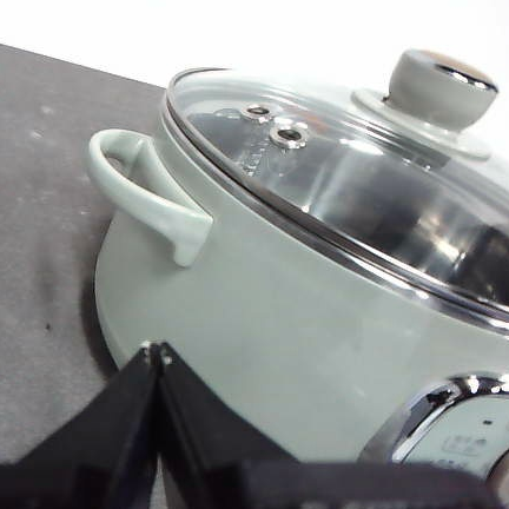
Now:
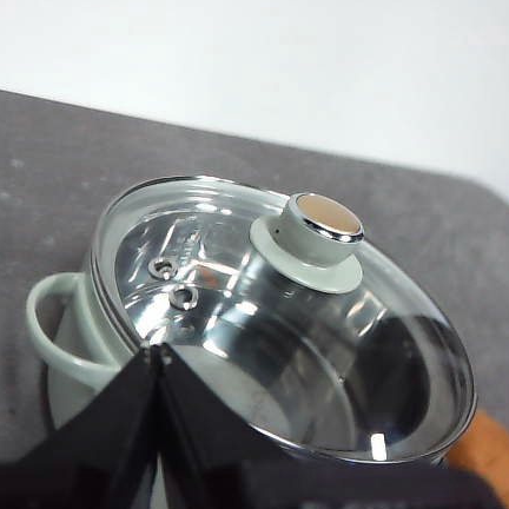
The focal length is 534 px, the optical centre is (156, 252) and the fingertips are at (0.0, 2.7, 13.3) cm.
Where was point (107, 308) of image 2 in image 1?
[190, 148]
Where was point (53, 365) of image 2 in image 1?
[127, 205]
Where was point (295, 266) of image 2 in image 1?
[416, 125]
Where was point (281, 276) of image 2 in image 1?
[398, 136]
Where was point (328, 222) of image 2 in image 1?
[461, 68]
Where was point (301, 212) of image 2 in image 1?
[425, 57]
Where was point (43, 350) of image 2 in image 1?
[113, 187]
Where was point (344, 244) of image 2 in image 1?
[480, 93]
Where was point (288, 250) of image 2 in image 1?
[404, 110]
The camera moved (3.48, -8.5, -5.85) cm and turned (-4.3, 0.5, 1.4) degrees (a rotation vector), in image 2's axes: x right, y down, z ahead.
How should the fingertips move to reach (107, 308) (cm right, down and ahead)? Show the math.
In image 1: (190, 148)
Lens distortion: small
Without the rotation = (190, 148) rotated by (4.3, -0.5, -1.4) degrees = (183, 105)
Parallax in y = 105 - 308 = -203 px
Pixels from centre = 105 - 252 = -147 px
Depth = (focal length * move down - pixels from centre * move ahead) / parallax = (534 * (-8.5) - (-147) * (-5.85)) / (-203) = (-4539 - 859.95) / (-203) = -5398.95 / (-203) = 26.6 cm
Right of the camera = (x - centre x) * depth / focal length = (107 - 156) * 26.6 / 534 = -2.4 cm
Down from the camera = (y - centre y) * depth / focal length = (308 - 252) * 26.6 / 534 = 2.8 cm
From the fingertips = (right, down, depth) - fingertips = (-2.4, 2.8, 26.6) - (0.0, 2.7, 13.3) = (-2.4, 0.1, 13.3) cm
Between the fingers? no
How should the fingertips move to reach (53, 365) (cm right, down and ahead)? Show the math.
In image 1: (127, 205)
Lens distortion: small
Without the rotation = (127, 205) rotated by (4.3, -0.5, -1.4) degrees = (120, 165)
Parallax in y = 165 - 365 = -200 px
Pixels from centre = 165 - 252 = -87 px
Depth = (focal length * move down - pixels from centre * move ahead) / parallax = (534 * (-8.5) - (-87) * (-5.85)) / (-200) = (-4539 - 508.95) / (-200) = -5047.95 / (-200) = 25.2 cm
Right of the camera = (x - centre x) * depth / focal length = (53 - 156) * 25.2 / 534 = -4.9 cm
Down from the camera = (y - centre y) * depth / focal length = (365 - 252) * 25.2 / 534 = 5.3 cm
From the fingertips = (right, down, depth) - fingertips = (-4.9, 5.3, 25.2) - (0.0, 2.7, 13.3) = (-4.9, 2.6, 11.9) cm
Between the fingers? no
